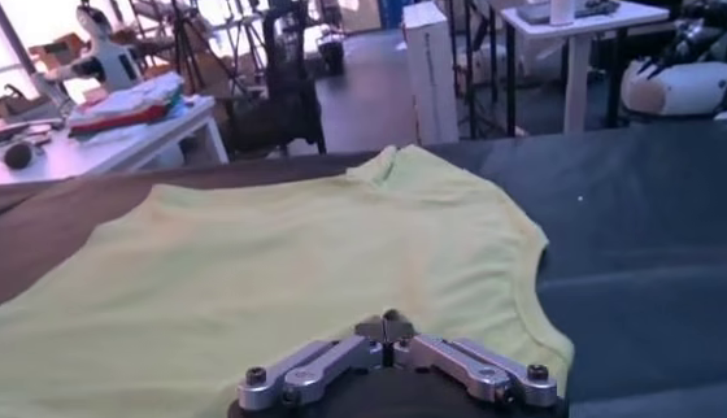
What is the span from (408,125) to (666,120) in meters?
1.555

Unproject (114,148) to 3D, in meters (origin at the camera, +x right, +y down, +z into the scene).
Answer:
(-0.593, -0.143, 1.018)

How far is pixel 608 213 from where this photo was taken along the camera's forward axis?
1.435ft

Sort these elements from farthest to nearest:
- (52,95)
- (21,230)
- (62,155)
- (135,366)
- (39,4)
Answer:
(39,4)
(52,95)
(62,155)
(21,230)
(135,366)

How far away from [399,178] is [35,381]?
1.456 ft

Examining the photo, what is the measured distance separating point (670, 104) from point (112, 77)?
330.7cm

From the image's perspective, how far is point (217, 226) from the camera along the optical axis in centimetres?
55.8

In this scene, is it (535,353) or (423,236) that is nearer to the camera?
(535,353)

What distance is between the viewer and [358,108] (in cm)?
367.1

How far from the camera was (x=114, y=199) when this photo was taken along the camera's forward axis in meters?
0.719

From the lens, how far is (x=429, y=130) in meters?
1.299

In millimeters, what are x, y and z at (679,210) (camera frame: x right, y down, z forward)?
(312, 2, 420)

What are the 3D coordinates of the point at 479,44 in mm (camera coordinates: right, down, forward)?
(972, -1371, 3636)

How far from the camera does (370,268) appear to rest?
1.387ft

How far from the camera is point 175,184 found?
0.719 metres

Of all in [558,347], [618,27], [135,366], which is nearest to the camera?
[558,347]

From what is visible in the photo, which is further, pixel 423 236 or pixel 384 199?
pixel 384 199

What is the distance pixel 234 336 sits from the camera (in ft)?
1.215

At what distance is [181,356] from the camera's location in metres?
0.361

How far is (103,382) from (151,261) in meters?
0.183

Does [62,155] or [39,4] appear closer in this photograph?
[62,155]

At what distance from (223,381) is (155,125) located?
3.287 ft

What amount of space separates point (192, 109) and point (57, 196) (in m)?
0.549
